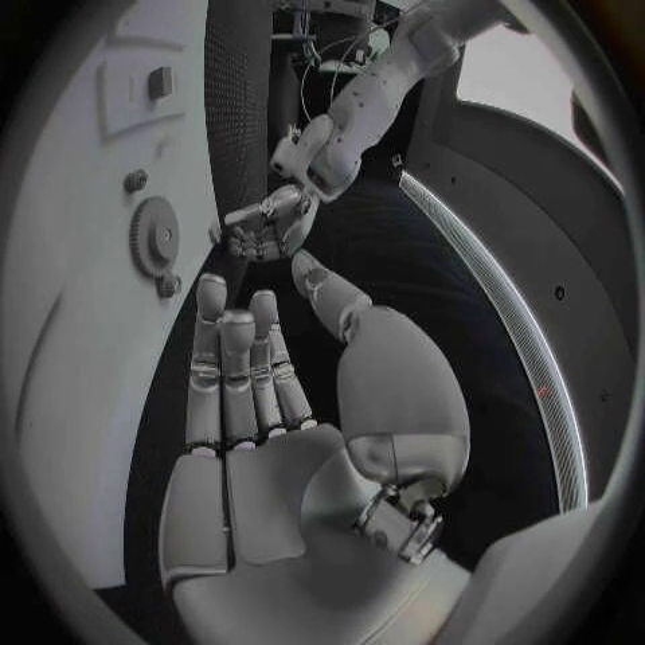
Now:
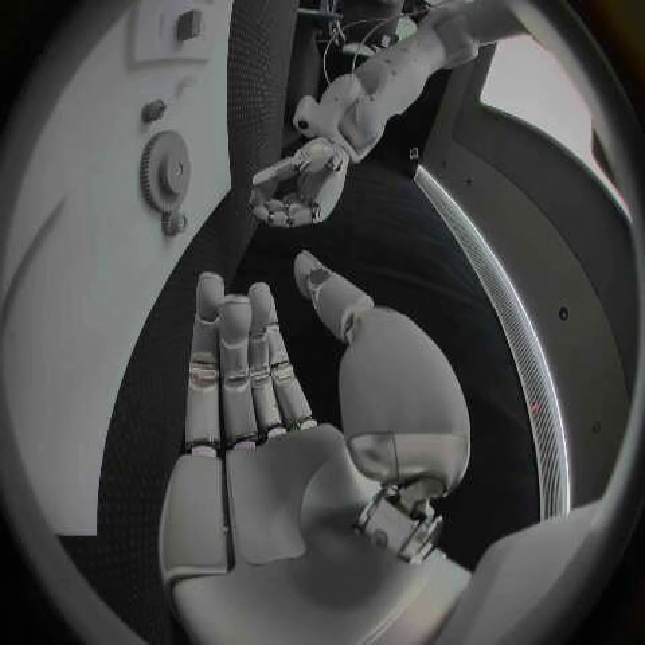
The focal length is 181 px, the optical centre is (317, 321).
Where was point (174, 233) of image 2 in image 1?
[169, 294]
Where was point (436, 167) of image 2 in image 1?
[420, 170]
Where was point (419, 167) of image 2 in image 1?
[404, 173]
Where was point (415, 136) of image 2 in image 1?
[398, 140]
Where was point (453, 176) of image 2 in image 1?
[437, 176]
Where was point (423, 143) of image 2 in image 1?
[406, 148]
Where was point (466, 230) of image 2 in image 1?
[455, 227]
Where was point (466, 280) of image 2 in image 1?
[460, 277]
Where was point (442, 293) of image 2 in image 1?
[437, 295]
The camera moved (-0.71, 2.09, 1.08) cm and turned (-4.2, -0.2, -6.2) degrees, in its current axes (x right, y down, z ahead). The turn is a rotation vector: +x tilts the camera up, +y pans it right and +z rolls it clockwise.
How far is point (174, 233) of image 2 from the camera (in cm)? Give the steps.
Match in image 1: (169, 294)
Lens distortion: too large to triangulate
Depth ≈ 13.3 cm
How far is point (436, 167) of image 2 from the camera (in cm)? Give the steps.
Match in image 1: (420, 170)
Lens distortion: too large to triangulate
Depth ≈ 164.9 cm
